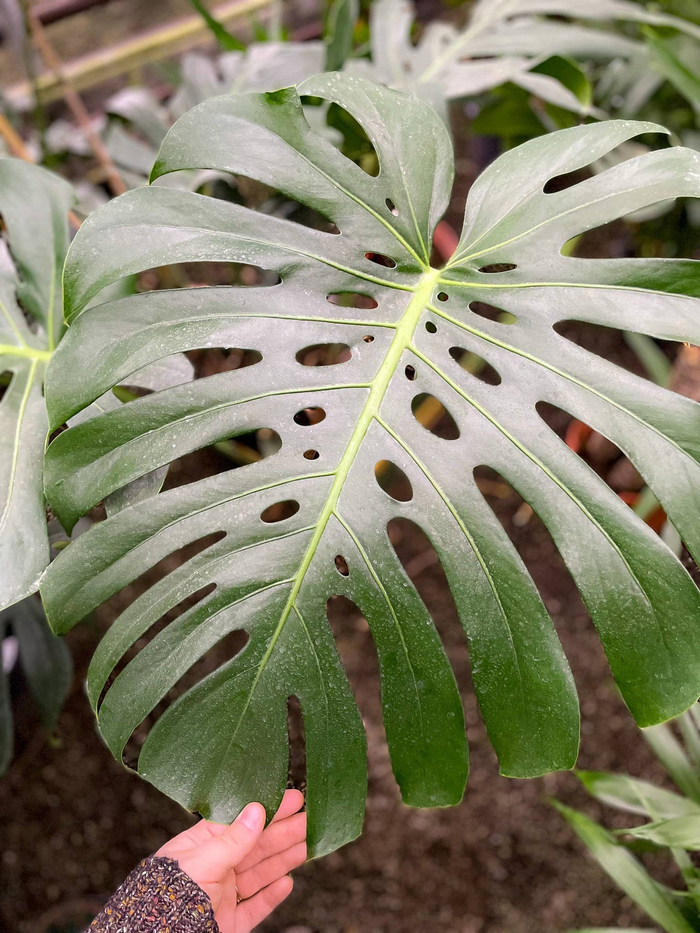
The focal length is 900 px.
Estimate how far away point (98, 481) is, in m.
0.773
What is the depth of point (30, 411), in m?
0.858
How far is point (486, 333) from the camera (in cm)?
80.9
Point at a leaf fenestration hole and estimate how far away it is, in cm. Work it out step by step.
Position in the image: (296, 744)
Edge pixels: (294, 696), (298, 789)
Span in the image = √((298 - 294)² + (789 - 696)²) = 93 px
Actual span ≈ 9.3 cm
Depth = focal length · actual span / span in the image = 900 · 9.3 / 93 = 90.0 cm
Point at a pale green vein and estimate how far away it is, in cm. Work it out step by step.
Position in the image: (356, 444)
Edge pixels: (247, 702), (434, 268)
Span in the image = √((434 - 247)² + (702 - 268)²) = 473 px
Actual span ≈ 42.4 cm
Depth = focal length · actual span / span in the image = 900 · 42.4 / 473 = 80.7 cm
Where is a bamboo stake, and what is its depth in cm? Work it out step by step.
Position in the image: (77, 108)
Edge pixels: (29, 15), (122, 192)
Span in the image = √((122 - 29)² + (192 - 15)²) = 200 px
Actual span ≈ 29.4 cm
Depth = focal length · actual span / span in the image = 900 · 29.4 / 200 = 132.3 cm
